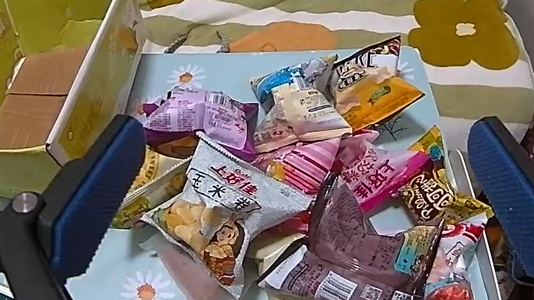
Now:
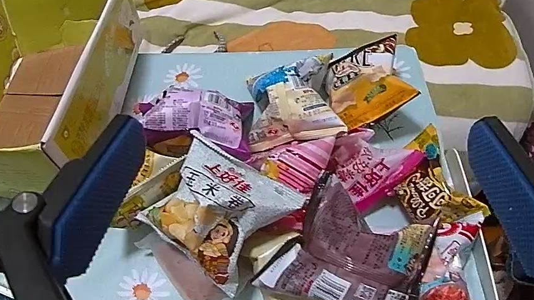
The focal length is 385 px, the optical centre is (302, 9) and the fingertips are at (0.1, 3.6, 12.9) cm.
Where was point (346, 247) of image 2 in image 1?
[353, 249]
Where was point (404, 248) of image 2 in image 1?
[410, 249]
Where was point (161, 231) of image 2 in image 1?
[166, 232]
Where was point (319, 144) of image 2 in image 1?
[324, 146]
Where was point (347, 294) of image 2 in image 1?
[354, 295]
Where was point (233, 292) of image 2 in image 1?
[239, 293]
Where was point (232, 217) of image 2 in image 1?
[238, 219]
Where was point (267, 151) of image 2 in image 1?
[272, 152]
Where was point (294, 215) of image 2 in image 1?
[299, 217]
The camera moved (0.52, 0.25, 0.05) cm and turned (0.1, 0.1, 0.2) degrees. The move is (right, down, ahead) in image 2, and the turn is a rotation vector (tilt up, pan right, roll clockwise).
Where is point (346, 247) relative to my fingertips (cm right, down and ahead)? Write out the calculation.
Same point in image 1: (353, 249)
Lens distortion: too large to triangulate
Depth ≈ 22.7 cm
Right of the camera ≈ 3.0 cm
Down from the camera ≈ 16.4 cm
Offset = (right, down, depth) − fingertips = (3.0, 16.4, 22.7) − (0.1, 3.6, 12.9) = (2.9, 12.8, 9.8) cm
Would the fingertips close on that exact spot? no
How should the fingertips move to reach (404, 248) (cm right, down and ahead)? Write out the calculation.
Same point in image 1: (410, 249)
Lens distortion: too large to triangulate
Depth ≈ 22.8 cm
Right of the camera ≈ 7.2 cm
Down from the camera ≈ 17.0 cm
Offset = (right, down, depth) − fingertips = (7.2, 17.0, 22.8) − (0.1, 3.6, 12.9) = (7.1, 13.4, 9.9) cm
Would the fingertips close on that exact spot? no
